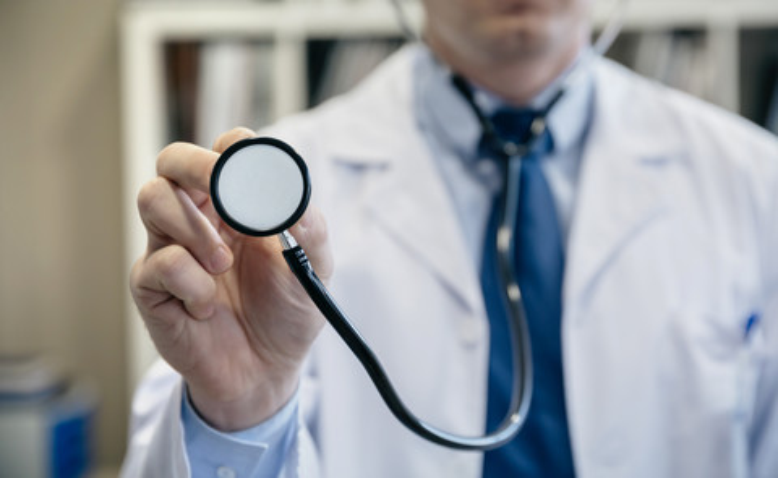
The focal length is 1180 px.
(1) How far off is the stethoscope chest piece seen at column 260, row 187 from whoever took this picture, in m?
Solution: 0.557 metres
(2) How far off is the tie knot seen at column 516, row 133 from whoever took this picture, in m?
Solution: 0.849 metres
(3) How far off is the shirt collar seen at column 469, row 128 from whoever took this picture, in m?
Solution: 0.840 metres
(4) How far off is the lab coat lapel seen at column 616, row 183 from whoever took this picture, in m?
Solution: 0.855 metres
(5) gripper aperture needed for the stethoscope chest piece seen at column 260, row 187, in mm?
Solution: 46 millimetres
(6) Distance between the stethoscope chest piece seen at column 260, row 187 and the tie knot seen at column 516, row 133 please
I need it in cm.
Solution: 33.3 centimetres
